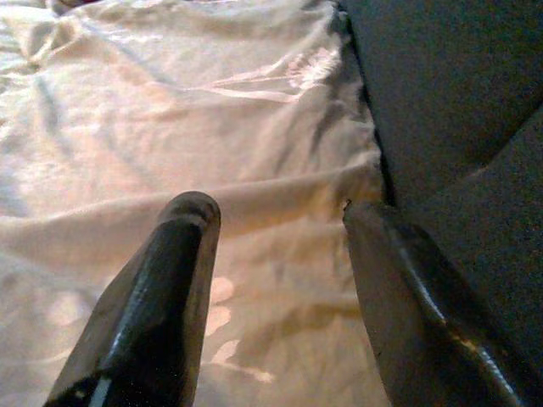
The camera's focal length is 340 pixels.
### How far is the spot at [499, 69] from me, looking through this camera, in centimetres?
17.0

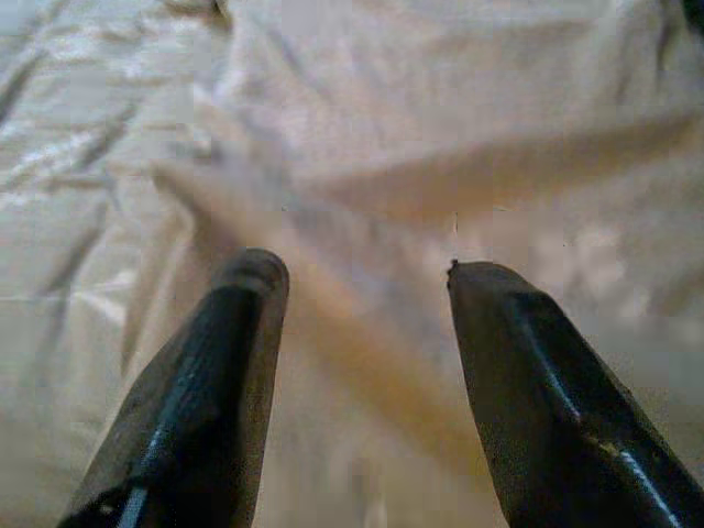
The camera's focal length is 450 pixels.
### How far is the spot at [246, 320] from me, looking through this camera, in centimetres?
6.8

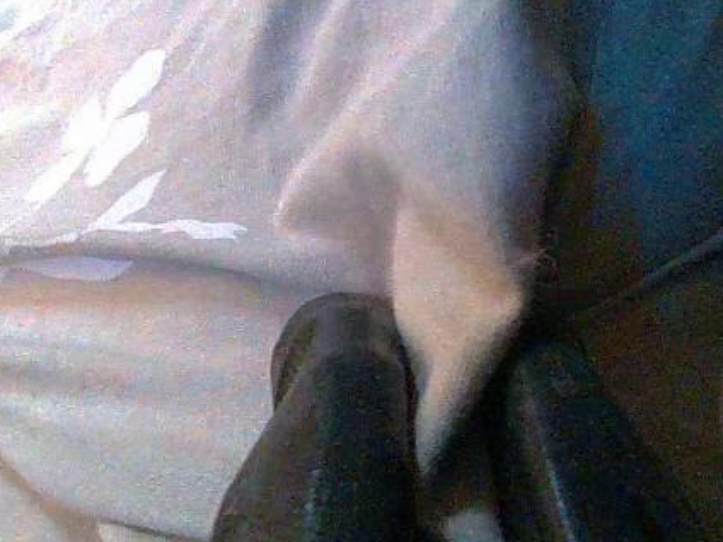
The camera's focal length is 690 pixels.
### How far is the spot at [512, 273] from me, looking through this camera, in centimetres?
7.4

